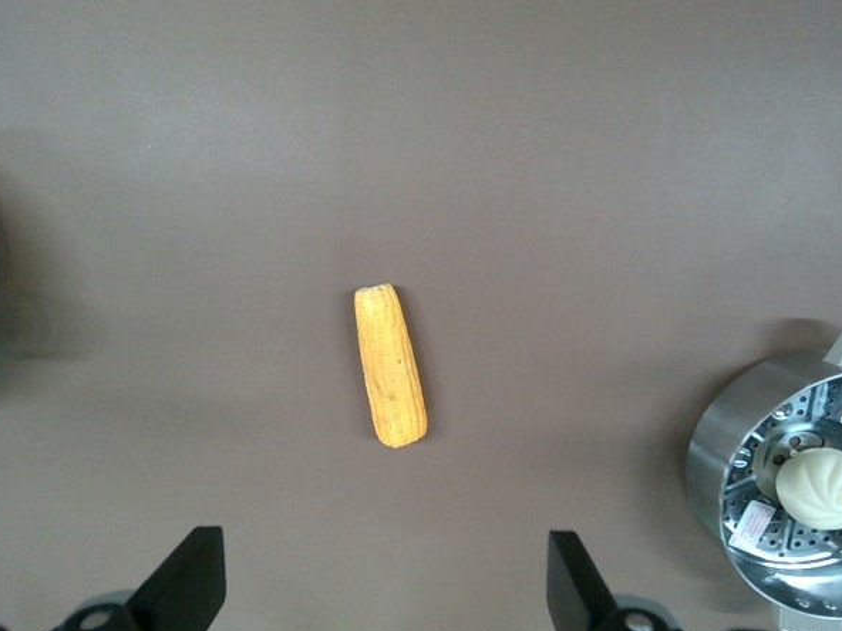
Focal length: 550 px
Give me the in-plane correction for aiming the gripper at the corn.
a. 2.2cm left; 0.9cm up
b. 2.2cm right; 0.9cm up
a.
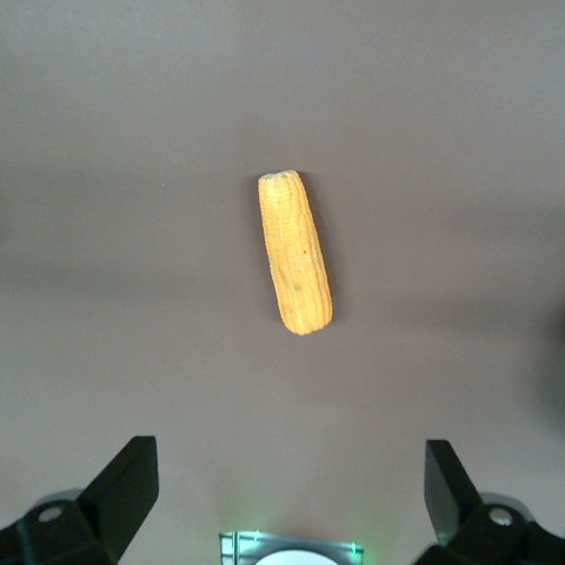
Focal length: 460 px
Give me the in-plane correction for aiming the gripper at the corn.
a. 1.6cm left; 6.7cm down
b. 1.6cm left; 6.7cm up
b.
